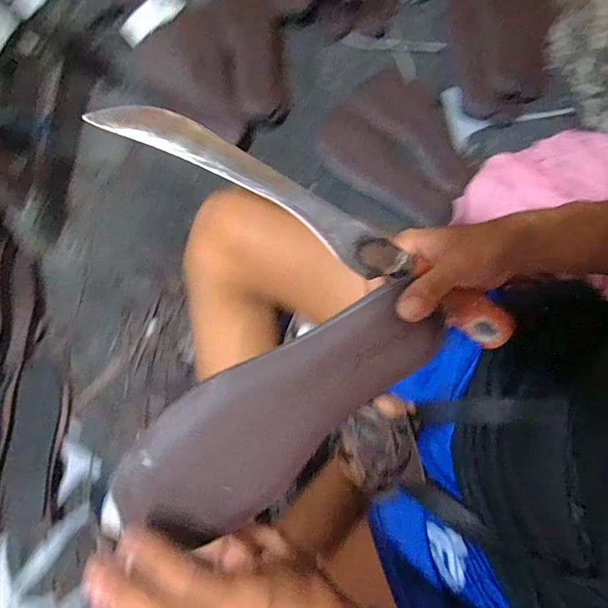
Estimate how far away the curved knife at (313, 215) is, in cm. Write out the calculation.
Opposite edges: (114, 106), (511, 331)
Physical size parallel to the image plane ≈ 33.0 cm
Size in the image = √((511 - 114)² + (331 - 106)²) = 456 px
Focal length ≈ 430 px
Depth = focal length × physical size / size in the image = 430 × 33.0 / 456 = 31.1 cm
